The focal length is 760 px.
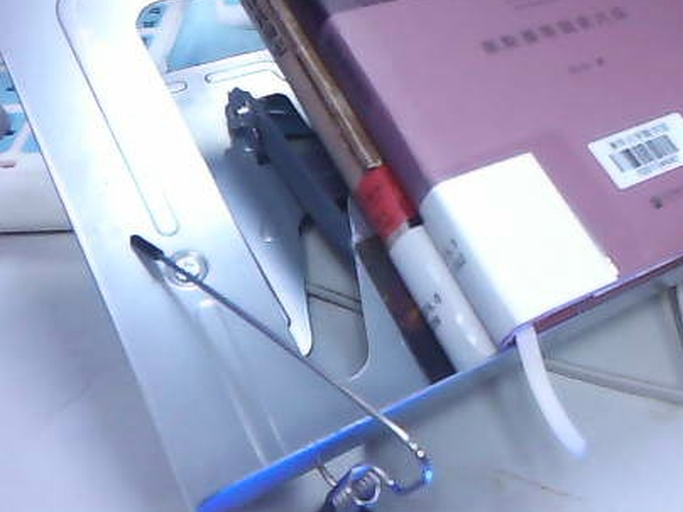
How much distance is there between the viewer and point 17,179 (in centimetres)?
33.2

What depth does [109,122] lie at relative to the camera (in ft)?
0.83

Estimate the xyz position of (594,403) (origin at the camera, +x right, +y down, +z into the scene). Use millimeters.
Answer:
(88, 51, 264)

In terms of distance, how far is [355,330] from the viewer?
290 mm

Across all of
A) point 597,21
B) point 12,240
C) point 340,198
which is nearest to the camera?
point 597,21

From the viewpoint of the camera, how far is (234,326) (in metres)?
0.22

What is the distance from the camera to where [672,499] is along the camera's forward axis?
23.4cm

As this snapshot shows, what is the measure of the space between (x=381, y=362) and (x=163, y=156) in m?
0.10

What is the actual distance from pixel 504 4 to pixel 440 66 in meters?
0.04

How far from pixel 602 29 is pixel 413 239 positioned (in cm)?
10.8

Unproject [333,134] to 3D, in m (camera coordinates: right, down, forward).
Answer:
(-0.002, -0.039, 0.243)

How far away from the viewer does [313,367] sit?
0.21m

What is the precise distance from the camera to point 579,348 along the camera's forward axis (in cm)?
28.1

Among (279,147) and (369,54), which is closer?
(369,54)

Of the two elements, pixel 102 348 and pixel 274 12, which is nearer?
pixel 274 12

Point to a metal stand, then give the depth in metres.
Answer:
(120, 142), 0.248 metres

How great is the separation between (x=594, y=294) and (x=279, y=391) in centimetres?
8.9

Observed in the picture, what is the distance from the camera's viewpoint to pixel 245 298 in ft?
0.74
